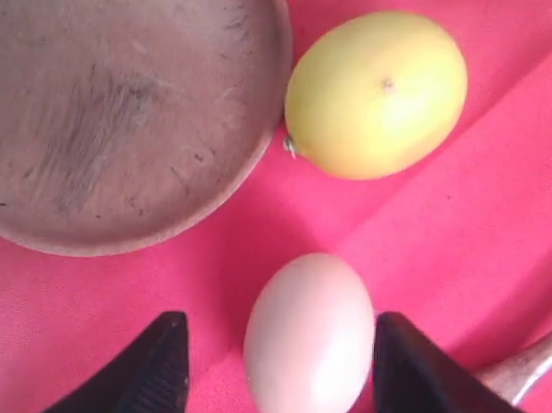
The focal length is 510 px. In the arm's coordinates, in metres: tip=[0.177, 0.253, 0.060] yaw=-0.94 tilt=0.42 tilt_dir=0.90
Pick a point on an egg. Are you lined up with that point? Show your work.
Egg: pixel (308, 341)
Spot straight below the gripper: (295, 323)
Gap right in the picture: about 0.004 m
Gap up in the picture: about -0.004 m
Picture right, in the arm's axes = (cos(yaw), sin(yaw)) = (cos(-0.94), sin(-0.94)) = (0.590, -0.808)
Picture up, in the arm's axes = (-sin(yaw), cos(yaw)) = (0.808, 0.590)
Move = gap right * picture right + gap up * picture up = 0.004 * (0.590, -0.808) + (-0.004) * (0.808, 0.590) = (-0.001, -0.006) m
New position = tip + move = (0.177, 0.253) + (-0.001, -0.006) = (0.176, 0.247) m
Distance to move = sqrt((-0.001)^2 + (-0.006)^2) = 0.006 m
Lined up (within 0.02 m)? 0.006 < 0.02, so yes
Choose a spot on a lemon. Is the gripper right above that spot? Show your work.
Lemon: pixel (375, 91)
Spot straight below the gripper: (295, 323)
Gap right in the picture: about 0.023 m
Gap up in the picture: about 0.070 m
Picture right, in the arm's axes = (cos(yaw), sin(yaw)) = (cos(-0.94), sin(-0.94)) = (0.590, -0.808)
Picture up, in the arm's axes = (-sin(yaw), cos(yaw)) = (0.808, 0.590)
Move = gap right * picture right + gap up * picture up = 0.023 * (0.590, -0.808) + 0.070 * (0.808, 0.590) = (0.070, 0.023) m
New position = tip + move = (0.177, 0.253) + (0.070, 0.023) = (0.247, 0.276) m
Distance to move = sqrt(0.070^2 + 0.023^2) = 0.074 m
Lined up (within 0.02 m)? 0.074 >= 0.02, so no
